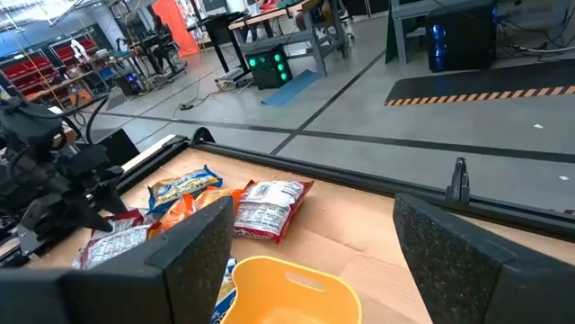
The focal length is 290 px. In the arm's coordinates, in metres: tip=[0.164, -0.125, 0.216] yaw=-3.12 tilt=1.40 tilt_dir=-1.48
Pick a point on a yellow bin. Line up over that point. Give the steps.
Yellow bin: at (288, 293)
Going straight down, the gripper lands: below the picture
Error right in the picture ≈ -0.073 m
Error up in the picture ≈ 0.096 m
Picture right, in the arm's axes = (cos(yaw), sin(yaw)) = (cos(-3.12), sin(-3.12)) = (-1.000, -0.022)
Picture up, in the arm's axes = (-sin(yaw), cos(yaw)) = (0.022, -1.000)
Move = error right · picture right + error up · picture up = -0.073 · (-1.000, -0.022) + 0.096 · (0.022, -1.000) = (0.075, -0.094) m
Target = tip + move = (0.164, -0.125) + (0.075, -0.094) = (0.239, -0.219) m
Distance to move = √(0.075² + (-0.094)²) = 0.120 m
Lined up already (within 0.02 m)? 0.120 ≥ 0.02, so no
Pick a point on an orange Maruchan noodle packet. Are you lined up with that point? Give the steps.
Orange Maruchan noodle packet: at (182, 208)
Going straight down, the gripper lands: below the picture
Error right in the picture ≈ -0.232 m
Error up in the picture ≈ 0.255 m
Picture right, in the arm's axes = (cos(yaw), sin(yaw)) = (cos(-3.12), sin(-3.12)) = (-1.000, -0.022)
Picture up, in the arm's axes = (-sin(yaw), cos(yaw)) = (0.022, -1.000)
Move = error right · picture right + error up · picture up = -0.232 · (-1.000, -0.022) + 0.255 · (0.022, -1.000) = (0.238, -0.250) m
Target = tip + move = (0.164, -0.125) + (0.238, -0.250) = (0.402, -0.375) m
Distance to move = √(0.238² + (-0.250)²) = 0.345 m
Lined up (within 0.02 m)? 0.345 ≥ 0.02, so no
